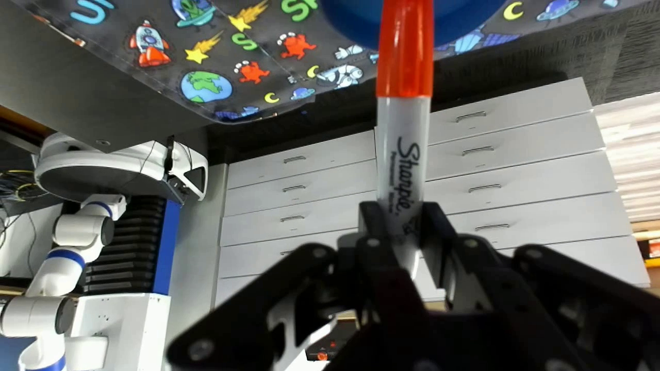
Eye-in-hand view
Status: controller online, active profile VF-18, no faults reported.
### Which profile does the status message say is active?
VF-18

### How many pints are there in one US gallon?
8 pints

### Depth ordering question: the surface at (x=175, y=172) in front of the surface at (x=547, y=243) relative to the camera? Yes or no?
no

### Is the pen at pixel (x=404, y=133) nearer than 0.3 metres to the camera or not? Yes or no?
yes

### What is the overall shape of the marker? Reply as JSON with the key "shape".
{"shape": "cylindrical"}

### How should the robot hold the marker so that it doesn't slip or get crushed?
Firmly but gently, around the barrel

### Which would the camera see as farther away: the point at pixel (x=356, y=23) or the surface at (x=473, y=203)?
Depth comparison of the point at pixel (x=356, y=23) and the surface at (x=473, y=203): the farther is the surface at (x=473, y=203).

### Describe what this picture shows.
A black robot gripper holds a Sharpie marker near a dark cloth with colourful space drawings, with white drawers and a white robot arm in the background.

